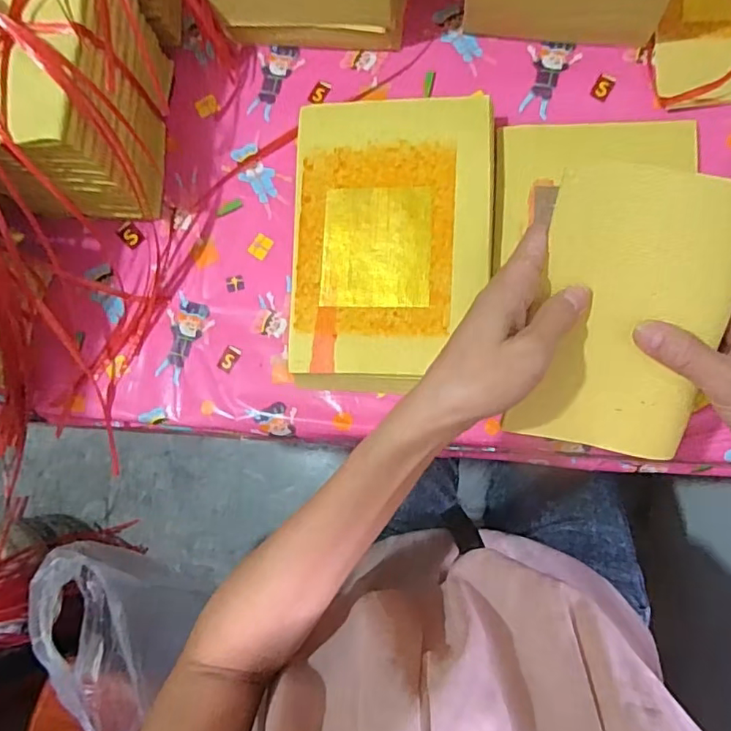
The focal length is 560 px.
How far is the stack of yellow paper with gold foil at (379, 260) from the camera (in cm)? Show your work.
Endpoints: (391, 100), (391, 390)
Real span ≈ 24.6 cm
Span in pixels = 390 - 100 = 290 px
Distance = focal length * real span / span in pixels = 560 * 24.6 / 290 = 47.5 cm
